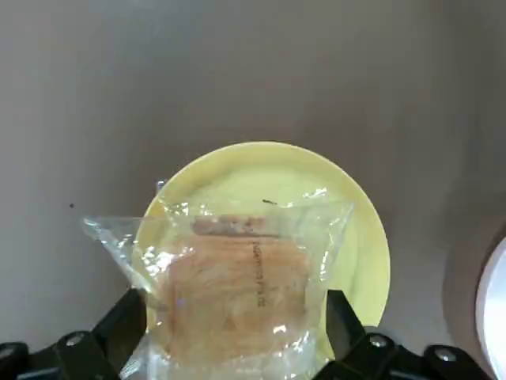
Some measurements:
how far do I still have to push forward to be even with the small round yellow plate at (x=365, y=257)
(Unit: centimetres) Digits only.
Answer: 7.7
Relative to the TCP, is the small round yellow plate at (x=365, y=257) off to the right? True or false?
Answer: true
